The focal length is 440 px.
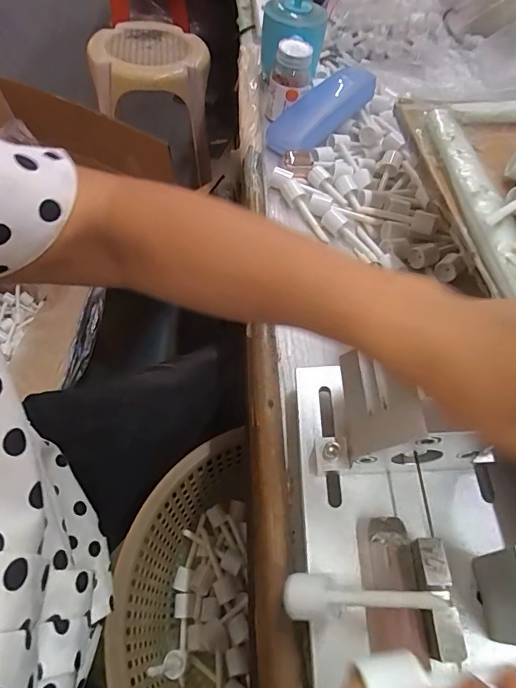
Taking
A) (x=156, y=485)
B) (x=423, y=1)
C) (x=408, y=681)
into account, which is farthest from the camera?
(x=423, y=1)

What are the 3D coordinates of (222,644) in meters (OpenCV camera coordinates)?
(-0.035, 0.291, 0.458)

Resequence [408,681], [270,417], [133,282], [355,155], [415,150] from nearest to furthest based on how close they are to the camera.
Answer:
1. [408,681]
2. [133,282]
3. [270,417]
4. [415,150]
5. [355,155]

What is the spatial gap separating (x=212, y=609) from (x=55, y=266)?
0.40 metres

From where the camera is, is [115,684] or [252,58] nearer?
[115,684]

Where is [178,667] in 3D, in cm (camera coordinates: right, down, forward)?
(-7.5, 30.3, 44.6)

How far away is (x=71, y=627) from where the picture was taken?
10.61 inches

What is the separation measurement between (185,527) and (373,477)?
11.94 inches

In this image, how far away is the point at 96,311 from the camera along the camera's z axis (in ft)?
2.30

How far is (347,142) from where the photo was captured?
492 mm

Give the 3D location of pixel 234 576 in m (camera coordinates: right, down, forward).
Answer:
(-0.025, 0.242, 0.488)

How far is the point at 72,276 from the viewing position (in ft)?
0.84

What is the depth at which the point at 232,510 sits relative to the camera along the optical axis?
0.53 metres

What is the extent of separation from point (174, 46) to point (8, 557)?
1470mm

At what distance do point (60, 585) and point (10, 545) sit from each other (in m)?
0.11

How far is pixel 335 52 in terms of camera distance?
62.8 cm

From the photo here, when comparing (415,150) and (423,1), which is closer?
(415,150)

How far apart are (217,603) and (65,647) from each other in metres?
0.25

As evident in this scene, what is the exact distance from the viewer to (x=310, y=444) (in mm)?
291

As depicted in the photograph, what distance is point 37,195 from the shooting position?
209 mm

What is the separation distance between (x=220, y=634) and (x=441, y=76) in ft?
2.02

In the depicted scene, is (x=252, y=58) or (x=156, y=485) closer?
(x=156, y=485)

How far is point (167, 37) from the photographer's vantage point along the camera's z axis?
1272 millimetres
